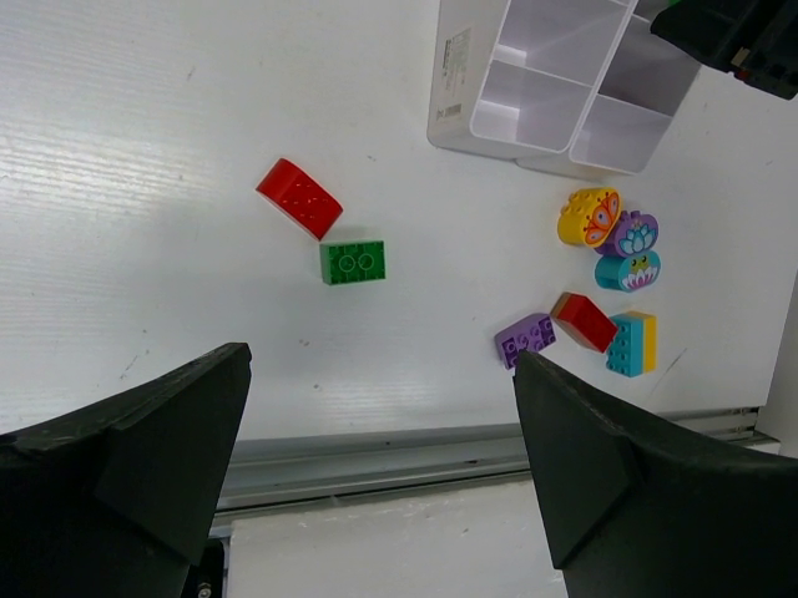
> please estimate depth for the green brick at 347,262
388 mm
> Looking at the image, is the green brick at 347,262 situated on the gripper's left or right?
Left
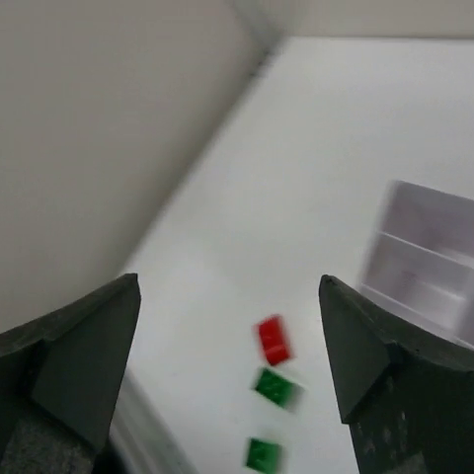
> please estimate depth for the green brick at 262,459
437 mm
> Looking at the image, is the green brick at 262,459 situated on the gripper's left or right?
Right
